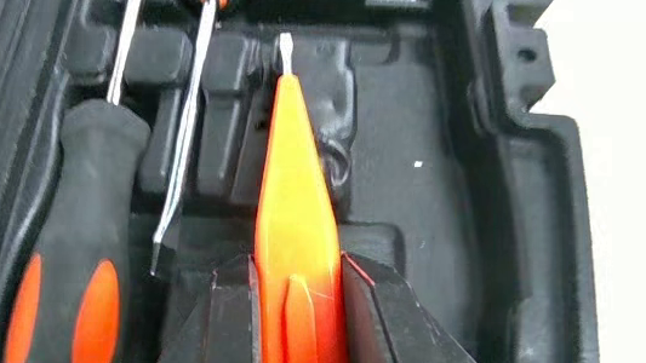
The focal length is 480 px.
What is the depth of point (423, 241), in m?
0.130
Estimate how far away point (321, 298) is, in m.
0.084
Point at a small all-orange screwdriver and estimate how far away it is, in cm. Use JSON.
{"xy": [295, 195], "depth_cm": 9.5}
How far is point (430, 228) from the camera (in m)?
0.132
